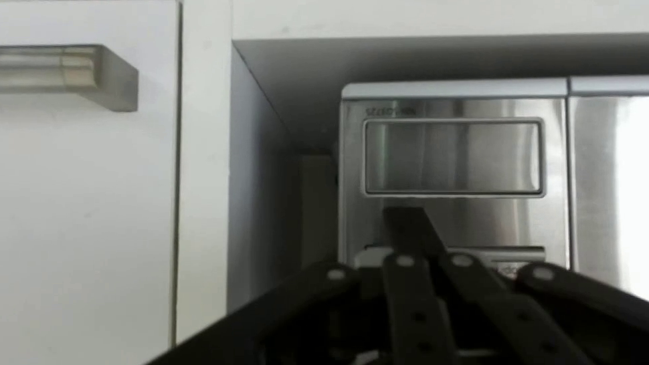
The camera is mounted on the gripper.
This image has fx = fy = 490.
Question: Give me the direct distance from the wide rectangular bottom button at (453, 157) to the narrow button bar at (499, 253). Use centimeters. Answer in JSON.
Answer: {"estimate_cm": 4.1}

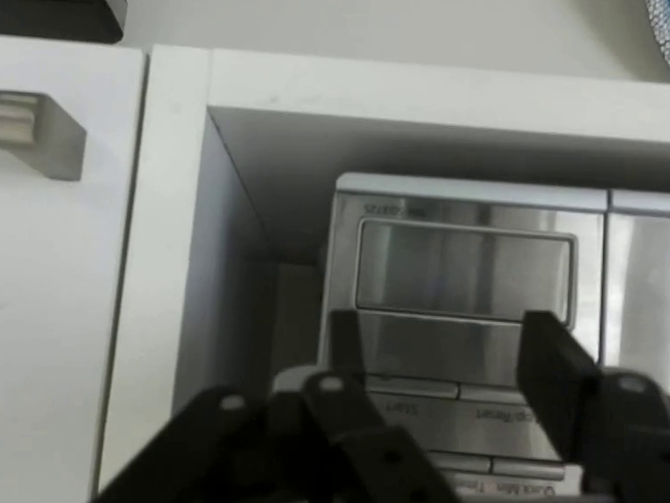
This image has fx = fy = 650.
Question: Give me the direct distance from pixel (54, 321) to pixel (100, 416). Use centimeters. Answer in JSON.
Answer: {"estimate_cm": 3.2}

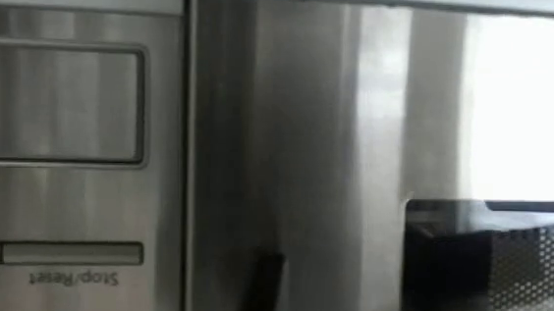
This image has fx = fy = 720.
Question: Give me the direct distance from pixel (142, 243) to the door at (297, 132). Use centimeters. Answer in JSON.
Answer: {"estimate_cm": 4.9}

